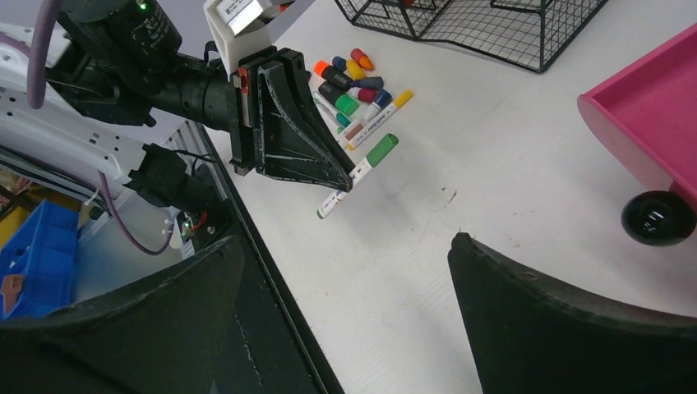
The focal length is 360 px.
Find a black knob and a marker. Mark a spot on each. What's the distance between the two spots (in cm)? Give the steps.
Black knob: at (659, 219), depth ≈ 18.1 cm
Marker: at (359, 171), depth ≈ 31.1 cm
Offset across the image ≈ 15.4 cm
Depth offset = 31.1 - 18.1 = 13.0 cm
Distance = √(offset across the image² + depth offset²) = √(15.4² + 13.0²) = 20.2 cm
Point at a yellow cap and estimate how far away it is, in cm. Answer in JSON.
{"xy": [408, 93], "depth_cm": 50.7}
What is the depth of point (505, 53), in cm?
45.9
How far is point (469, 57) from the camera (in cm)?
49.0
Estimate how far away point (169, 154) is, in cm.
56.6
